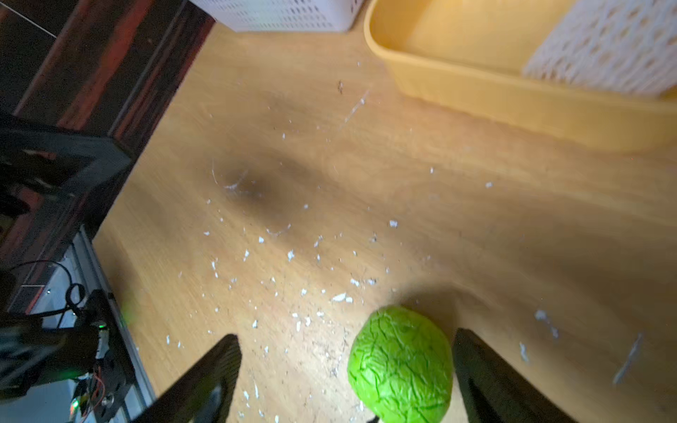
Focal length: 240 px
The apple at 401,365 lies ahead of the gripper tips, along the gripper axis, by 2 centimeters.
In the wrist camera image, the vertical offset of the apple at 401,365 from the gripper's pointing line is 4 centimeters down.
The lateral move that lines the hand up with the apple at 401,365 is 3 centimeters to the right.
